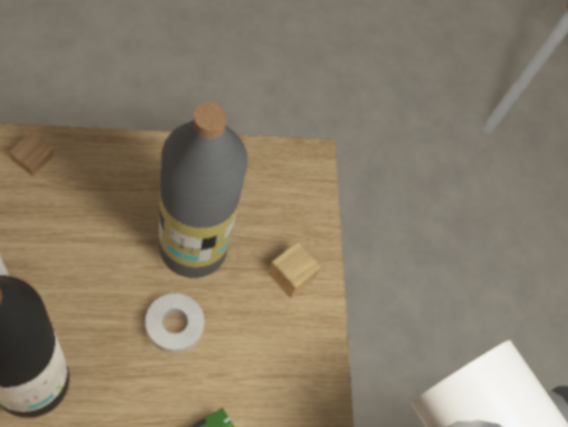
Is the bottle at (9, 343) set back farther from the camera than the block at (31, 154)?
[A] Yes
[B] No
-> B
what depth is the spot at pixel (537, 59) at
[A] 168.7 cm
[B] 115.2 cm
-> A
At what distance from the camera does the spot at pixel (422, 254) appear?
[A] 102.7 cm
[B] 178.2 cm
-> B
